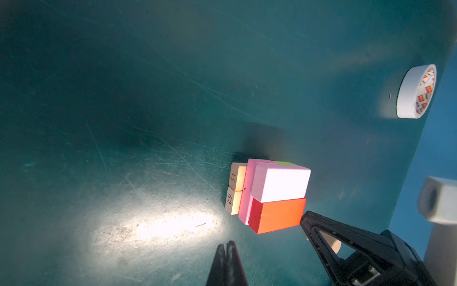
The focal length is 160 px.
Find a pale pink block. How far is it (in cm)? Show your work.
Pixel: (280, 182)
Edge pixels: (279, 200), (281, 165)
Span in pixels = √((281 − 279)² + (200 − 165)²) = 35 px
True span ≈ 3.1 cm
Depth = focal length × true span / span in pixels = 160 × 3.1 / 35 = 14.2 cm
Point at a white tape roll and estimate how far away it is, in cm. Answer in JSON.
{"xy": [416, 80], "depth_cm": 29.3}
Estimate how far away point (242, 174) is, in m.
0.16
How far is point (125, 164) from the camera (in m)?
0.12
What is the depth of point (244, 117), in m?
0.17
